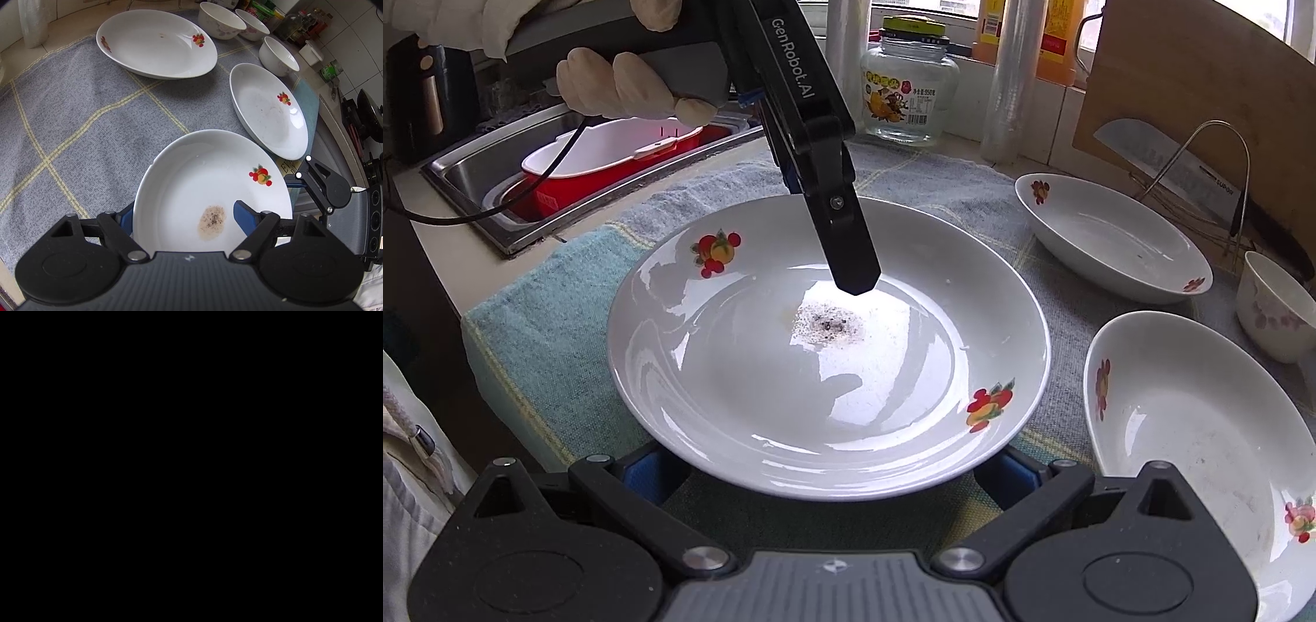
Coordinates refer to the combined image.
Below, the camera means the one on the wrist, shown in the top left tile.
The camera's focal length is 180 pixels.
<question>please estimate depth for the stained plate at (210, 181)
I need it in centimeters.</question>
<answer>The camera is 17.8cm from the stained plate at (210, 181).</answer>
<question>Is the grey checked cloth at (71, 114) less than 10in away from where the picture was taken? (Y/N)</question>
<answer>Y.</answer>
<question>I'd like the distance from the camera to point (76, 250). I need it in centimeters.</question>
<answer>Somewhere near 5.5cm.</answer>
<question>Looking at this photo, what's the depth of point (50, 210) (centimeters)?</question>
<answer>Maybe 12.6cm.</answer>
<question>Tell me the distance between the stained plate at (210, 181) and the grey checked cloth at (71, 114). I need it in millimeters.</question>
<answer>roughly 166mm</answer>
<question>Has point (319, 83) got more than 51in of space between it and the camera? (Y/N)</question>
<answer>N.</answer>
